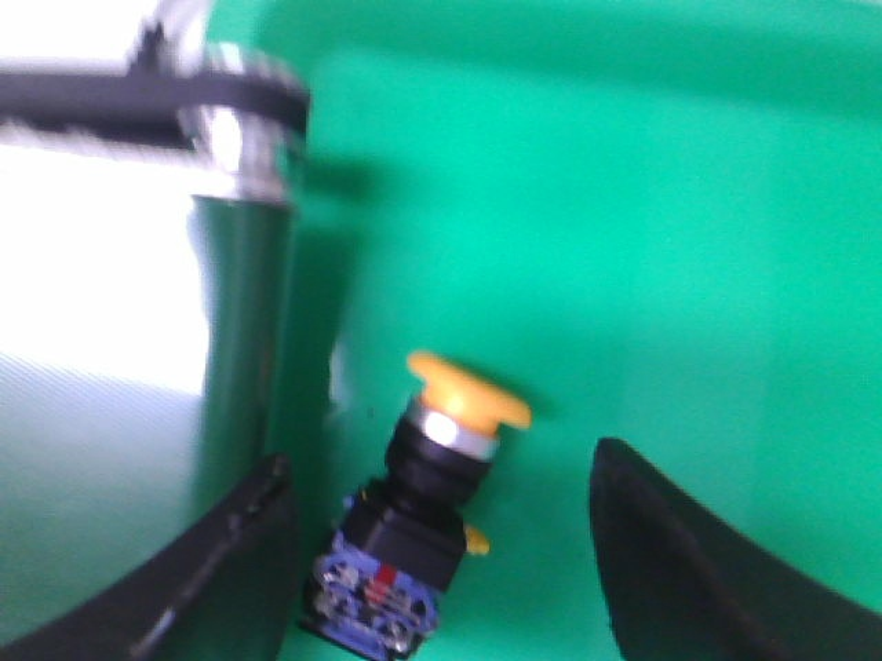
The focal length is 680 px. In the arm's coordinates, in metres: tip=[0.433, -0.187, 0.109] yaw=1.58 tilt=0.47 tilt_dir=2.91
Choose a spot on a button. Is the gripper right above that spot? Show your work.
Button: pixel (421, 517)
Where the gripper would land: (423, 457)
Offset right in the image ~ -0.001 m
Offset up in the image ~ -0.016 m
Image right, in the arm's axes = (cos(yaw), sin(yaw)) = (cos(1.58), sin(1.58)) = (-0.009, 1.000)
Image up, in the arm's axes = (-sin(yaw), cos(yaw)) = (-1.000, -0.009)
Move = offset right * image right + offset up * image up = -0.001 * (-0.009, 1.000) + (-0.016) * (-1.000, -0.009) = (0.016, -0.001) m
Goal = tip + move = (0.433, -0.187) + (0.016, -0.001) = (0.449, -0.188) m
Length of the move = sqrt(0.016**2 + (-0.001)**2) = 0.016 m
Lined up (within 0.02 m)? 0.016 < 0.02, so yes
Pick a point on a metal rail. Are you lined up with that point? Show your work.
Metal rail: pixel (245, 149)
Where the gripper would land: (423, 457)
Offset right in the image ~ -0.040 m
Offset up in the image ~ 0.070 m
Image right, in the arm's axes = (cos(yaw), sin(yaw)) = (cos(1.58), sin(1.58)) = (-0.009, 1.000)
Image up, in the arm's axes = (-sin(yaw), cos(yaw)) = (-1.000, -0.009)
Move = offset right * image right + offset up * image up = -0.040 * (-0.009, 1.000) + 0.070 * (-1.000, -0.009) = (-0.070, -0.041) m
Goal = tip + move = (0.433, -0.187) + (-0.070, -0.041) = (0.363, -0.228) m
Length of the move = sqrt((-0.070)**2 + (-0.041)**2) = 0.081 m
Lined up (within 0.02 m)? 0.081 >= 0.02, so no
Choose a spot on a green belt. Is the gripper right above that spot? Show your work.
Green belt: pixel (620, 207)
Where the gripper would land: (423, 457)
Offset right in the image ~ 0.068 m
Offset up in the image ~ 0.074 m
Image right, in the arm's axes = (cos(yaw), sin(yaw)) = (cos(1.58), sin(1.58)) = (-0.009, 1.000)
Image up, in the arm's axes = (-sin(yaw), cos(yaw)) = (-1.000, -0.009)
Move = offset right * image right + offset up * image up = 0.068 * (-0.009, 1.000) + 0.074 * (-1.000, -0.009) = (-0.075, 0.067) m
Goal = tip + move = (0.433, -0.187) + (-0.075, 0.067) = (0.358, -0.120) m
Length of the move = sqrt((-0.075)**2 + 0.067**2) = 0.101 m
Lined up (within 0.02 m)? 0.101 >= 0.02, so no
